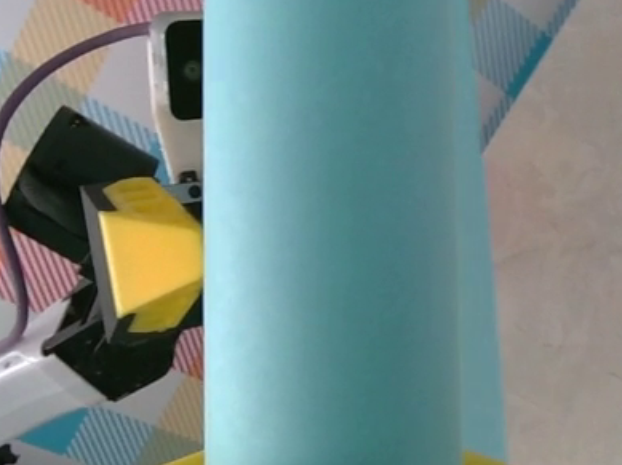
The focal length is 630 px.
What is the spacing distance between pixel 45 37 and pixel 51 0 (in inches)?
1.52

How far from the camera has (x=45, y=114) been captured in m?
0.685

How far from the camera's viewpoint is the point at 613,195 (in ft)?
1.747

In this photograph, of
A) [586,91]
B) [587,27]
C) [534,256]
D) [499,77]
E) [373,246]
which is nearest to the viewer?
[373,246]

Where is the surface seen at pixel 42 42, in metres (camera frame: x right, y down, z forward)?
(-0.286, -0.203, 0.672)

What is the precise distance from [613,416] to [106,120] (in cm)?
57.2

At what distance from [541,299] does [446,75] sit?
21.07 inches

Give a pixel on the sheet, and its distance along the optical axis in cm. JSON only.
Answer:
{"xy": [336, 171], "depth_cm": 5.2}

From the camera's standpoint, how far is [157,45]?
0.845ft

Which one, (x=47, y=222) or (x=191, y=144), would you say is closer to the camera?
(x=191, y=144)

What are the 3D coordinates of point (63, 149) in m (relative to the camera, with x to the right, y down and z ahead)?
(-0.122, -0.041, 0.311)

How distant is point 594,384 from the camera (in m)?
0.459

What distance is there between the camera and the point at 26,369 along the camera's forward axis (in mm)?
379

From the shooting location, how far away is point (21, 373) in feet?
1.250

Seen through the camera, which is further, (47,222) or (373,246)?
(47,222)

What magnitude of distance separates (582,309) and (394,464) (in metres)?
0.504

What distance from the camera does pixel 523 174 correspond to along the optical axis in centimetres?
66.3

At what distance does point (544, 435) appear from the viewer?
47.8 centimetres
